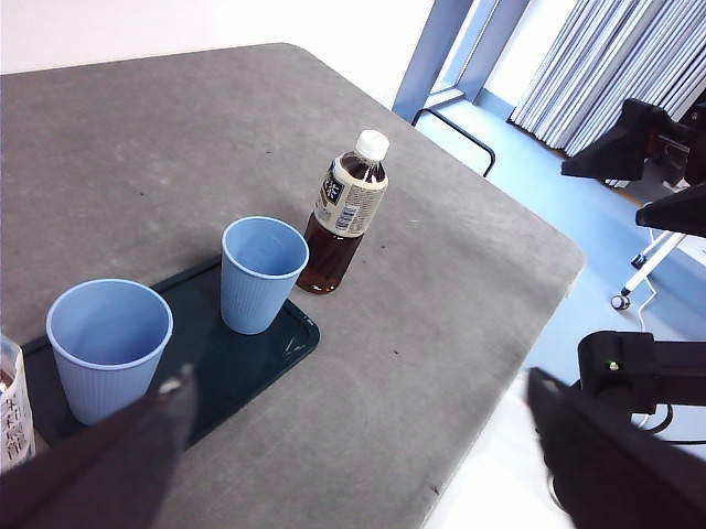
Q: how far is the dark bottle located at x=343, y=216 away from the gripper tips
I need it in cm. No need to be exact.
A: 43 centimeters
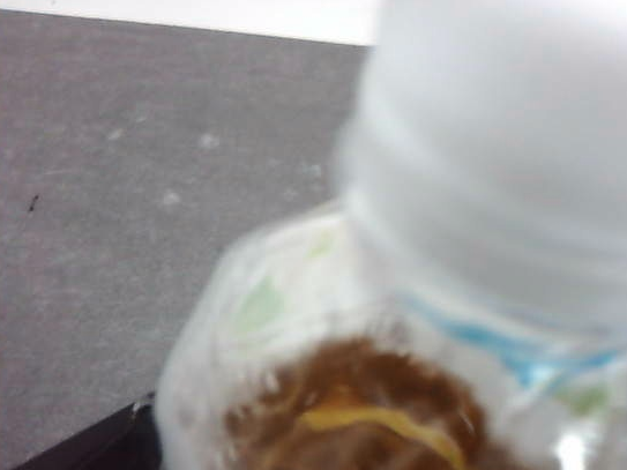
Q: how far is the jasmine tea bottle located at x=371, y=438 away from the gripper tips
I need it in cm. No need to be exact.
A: 7 centimeters
